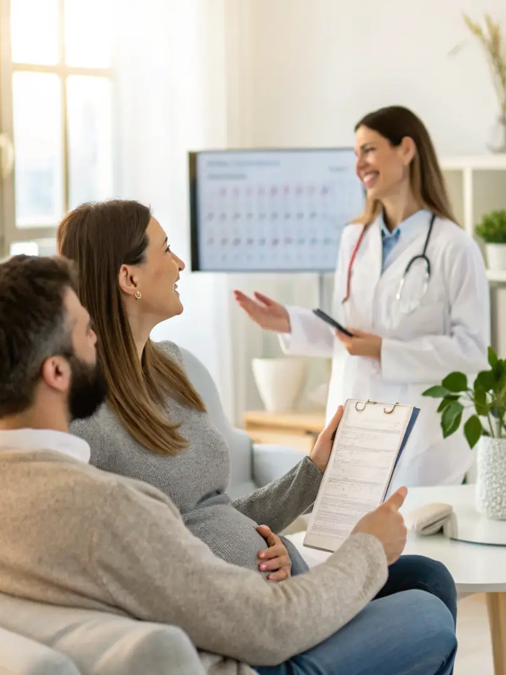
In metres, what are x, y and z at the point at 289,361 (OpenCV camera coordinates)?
(0.14, 0.09, 4.28)

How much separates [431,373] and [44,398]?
5.58 ft

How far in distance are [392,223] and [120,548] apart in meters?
2.01

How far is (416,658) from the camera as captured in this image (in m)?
1.59

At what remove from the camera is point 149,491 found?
144 cm

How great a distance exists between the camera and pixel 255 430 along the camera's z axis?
4.22 m

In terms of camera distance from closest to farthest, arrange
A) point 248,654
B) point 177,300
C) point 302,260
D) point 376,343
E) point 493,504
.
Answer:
1. point 248,654
2. point 177,300
3. point 493,504
4. point 376,343
5. point 302,260

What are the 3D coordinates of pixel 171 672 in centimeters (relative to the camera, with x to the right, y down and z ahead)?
(-9, 37, 124)

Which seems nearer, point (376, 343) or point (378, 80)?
point (376, 343)

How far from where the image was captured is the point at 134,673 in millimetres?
1248

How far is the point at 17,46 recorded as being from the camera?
13.6 feet

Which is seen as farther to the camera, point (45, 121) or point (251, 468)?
point (45, 121)

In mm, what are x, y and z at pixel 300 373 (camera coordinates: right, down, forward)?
(179, 137, 4300)

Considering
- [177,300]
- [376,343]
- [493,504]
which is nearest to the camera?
[177,300]

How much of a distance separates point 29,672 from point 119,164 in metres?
3.31

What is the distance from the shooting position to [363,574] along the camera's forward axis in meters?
1.57

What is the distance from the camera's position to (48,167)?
4303 millimetres

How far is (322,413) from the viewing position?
421 centimetres

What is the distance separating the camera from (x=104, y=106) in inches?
176

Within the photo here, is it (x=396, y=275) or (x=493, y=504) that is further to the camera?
(x=396, y=275)

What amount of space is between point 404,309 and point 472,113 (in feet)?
4.29

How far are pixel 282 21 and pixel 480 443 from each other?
2.68 m

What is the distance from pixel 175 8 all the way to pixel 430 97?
103cm
